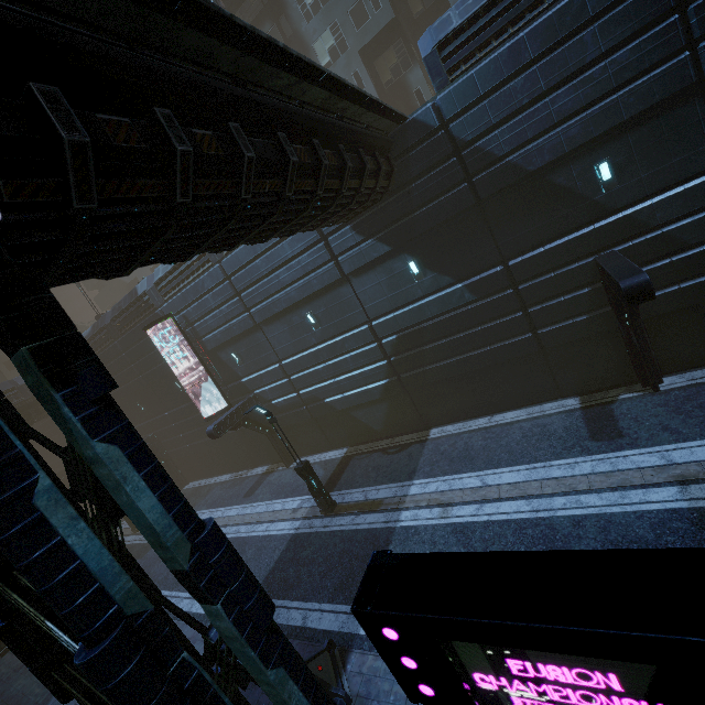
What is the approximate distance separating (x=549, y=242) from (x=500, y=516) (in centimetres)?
921

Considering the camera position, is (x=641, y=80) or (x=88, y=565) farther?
(x=641, y=80)

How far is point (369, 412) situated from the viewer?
59.9 feet

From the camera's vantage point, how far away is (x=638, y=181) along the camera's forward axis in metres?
10.6

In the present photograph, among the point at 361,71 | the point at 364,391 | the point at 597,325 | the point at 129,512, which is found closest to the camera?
the point at 129,512

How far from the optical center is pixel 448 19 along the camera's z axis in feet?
37.0

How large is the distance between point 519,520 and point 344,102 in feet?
40.0

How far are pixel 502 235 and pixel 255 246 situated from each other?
1080 cm

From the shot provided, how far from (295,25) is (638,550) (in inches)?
1327

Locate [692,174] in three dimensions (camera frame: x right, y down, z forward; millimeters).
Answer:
(9731, -5094, 10094)

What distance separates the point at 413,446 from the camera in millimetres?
16375

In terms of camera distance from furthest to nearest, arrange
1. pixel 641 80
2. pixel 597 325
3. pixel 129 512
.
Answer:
1. pixel 597 325
2. pixel 641 80
3. pixel 129 512

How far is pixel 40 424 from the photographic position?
35188 mm

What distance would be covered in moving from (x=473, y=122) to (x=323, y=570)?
15714 millimetres

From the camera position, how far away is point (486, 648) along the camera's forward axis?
2.42 metres

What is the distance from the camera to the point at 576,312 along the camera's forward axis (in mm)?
12469

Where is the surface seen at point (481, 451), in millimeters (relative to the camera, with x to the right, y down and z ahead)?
(5000, 3809, 13617)

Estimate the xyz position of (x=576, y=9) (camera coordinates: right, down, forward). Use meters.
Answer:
(6.06, -9.28, 9.53)

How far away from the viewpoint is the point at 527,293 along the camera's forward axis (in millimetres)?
12859

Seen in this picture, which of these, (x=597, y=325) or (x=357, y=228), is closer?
(x=597, y=325)

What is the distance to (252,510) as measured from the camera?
18609 millimetres

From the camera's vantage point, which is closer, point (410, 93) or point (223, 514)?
point (223, 514)

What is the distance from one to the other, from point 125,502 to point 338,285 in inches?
531
